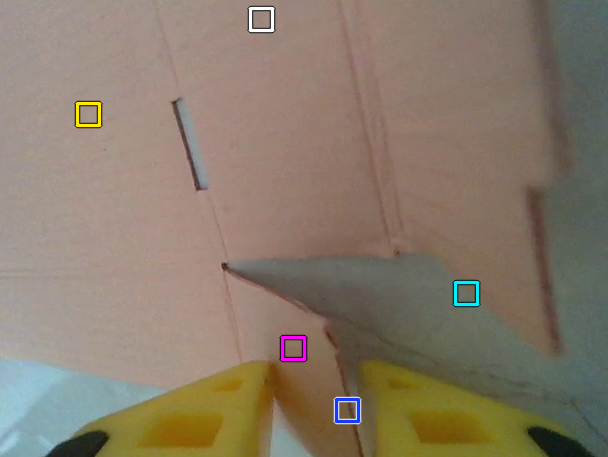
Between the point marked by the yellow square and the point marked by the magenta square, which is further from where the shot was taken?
The point marked by the yellow square is deeper.

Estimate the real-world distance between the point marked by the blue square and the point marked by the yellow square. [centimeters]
Roughly 9.4 cm.

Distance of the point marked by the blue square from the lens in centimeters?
Looks like 8.2 cm.

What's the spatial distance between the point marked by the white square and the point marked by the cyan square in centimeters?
My estimate is 6.0 cm.

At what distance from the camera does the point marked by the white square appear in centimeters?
7.9 cm.

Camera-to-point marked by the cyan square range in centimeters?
Approximately 7.6 cm.

